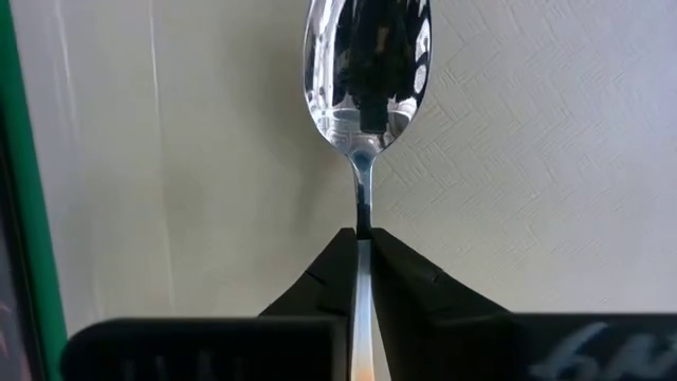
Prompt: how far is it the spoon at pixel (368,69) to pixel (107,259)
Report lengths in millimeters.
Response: Roughly 101 mm.

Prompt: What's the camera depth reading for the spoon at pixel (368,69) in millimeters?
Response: Roughly 91 mm.

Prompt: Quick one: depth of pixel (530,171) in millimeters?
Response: Roughly 124 mm.

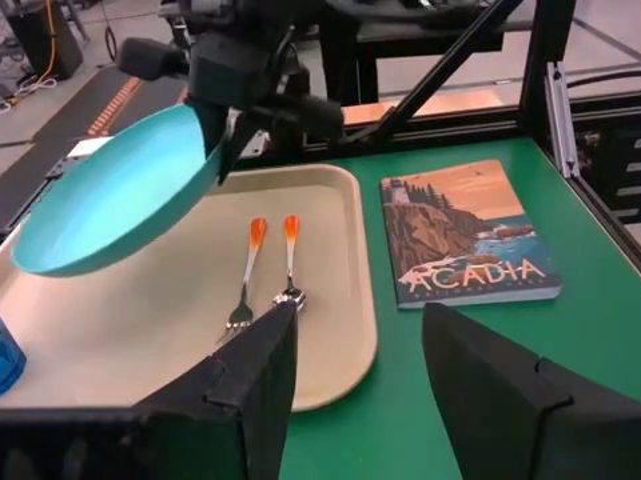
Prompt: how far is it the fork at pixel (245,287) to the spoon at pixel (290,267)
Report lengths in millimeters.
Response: Roughly 53 mm.

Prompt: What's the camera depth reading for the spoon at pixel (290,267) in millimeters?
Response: Roughly 470 mm.

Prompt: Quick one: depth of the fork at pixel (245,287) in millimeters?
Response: Roughly 456 mm.

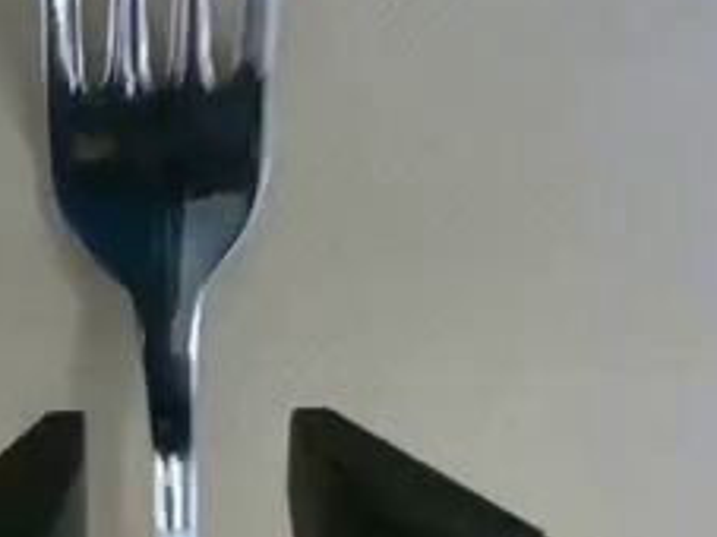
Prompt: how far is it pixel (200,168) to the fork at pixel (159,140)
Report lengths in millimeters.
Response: Roughly 6 mm.

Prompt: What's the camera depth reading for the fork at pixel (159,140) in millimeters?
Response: Roughly 112 mm.

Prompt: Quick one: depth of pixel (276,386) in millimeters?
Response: Roughly 132 mm.

